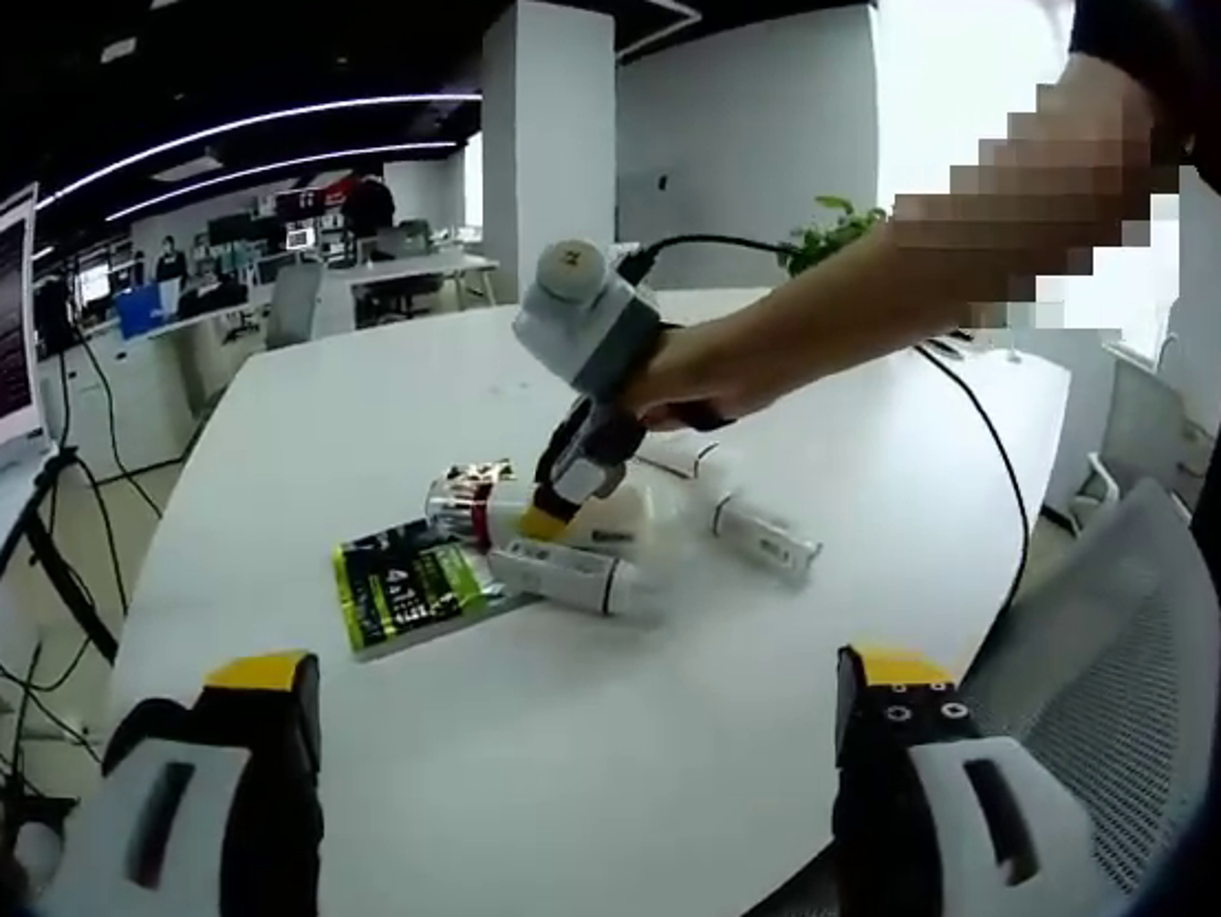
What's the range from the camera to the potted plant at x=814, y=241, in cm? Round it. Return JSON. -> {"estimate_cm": 95}
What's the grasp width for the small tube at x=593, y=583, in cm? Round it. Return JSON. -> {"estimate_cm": 4}
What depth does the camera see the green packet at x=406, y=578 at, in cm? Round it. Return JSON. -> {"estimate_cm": 31}
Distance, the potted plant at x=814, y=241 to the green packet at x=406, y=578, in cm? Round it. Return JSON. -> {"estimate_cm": 111}
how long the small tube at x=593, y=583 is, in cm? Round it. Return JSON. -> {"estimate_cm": 11}
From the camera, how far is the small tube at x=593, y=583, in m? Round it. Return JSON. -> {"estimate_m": 0.28}
